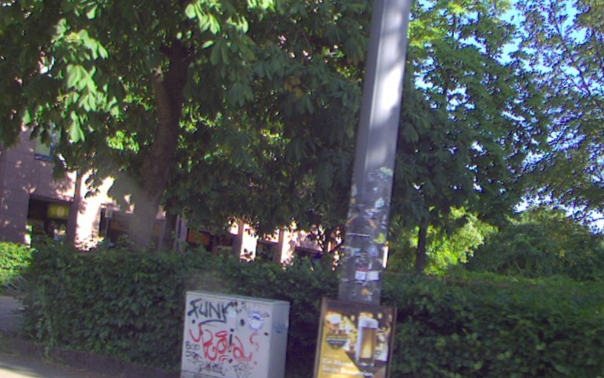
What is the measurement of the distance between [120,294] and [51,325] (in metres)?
1.08

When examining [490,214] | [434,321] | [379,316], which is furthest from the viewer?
[490,214]

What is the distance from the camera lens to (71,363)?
9.49m

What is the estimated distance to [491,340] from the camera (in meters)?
7.12

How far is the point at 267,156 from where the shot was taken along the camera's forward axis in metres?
13.1

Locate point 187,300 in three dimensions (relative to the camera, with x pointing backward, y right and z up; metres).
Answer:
(-8.42, -1.26, -1.18)

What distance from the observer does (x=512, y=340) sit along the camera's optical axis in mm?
7007

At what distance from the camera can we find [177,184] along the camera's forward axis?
1375 cm

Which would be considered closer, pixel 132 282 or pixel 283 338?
pixel 283 338

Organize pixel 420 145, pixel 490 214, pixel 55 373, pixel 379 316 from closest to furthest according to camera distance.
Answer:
pixel 379 316
pixel 55 373
pixel 420 145
pixel 490 214

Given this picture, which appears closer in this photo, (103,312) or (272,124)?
(103,312)

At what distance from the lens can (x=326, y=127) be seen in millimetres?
10269

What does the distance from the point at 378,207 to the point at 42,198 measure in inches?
1147

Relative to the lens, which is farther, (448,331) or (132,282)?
(132,282)

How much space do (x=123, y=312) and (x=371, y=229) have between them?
3.82 metres

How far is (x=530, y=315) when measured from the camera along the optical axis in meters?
7.08

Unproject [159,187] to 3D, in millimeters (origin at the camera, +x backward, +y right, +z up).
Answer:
(-10829, -1975, 4)

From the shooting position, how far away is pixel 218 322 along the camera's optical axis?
26.0 feet

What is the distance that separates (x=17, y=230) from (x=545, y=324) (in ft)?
92.7

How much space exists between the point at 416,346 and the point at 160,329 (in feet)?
10.6

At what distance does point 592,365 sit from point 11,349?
7520 mm

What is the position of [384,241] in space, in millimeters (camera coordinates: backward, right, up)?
(-7075, 758, -466)

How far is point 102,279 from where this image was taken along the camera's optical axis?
9577mm
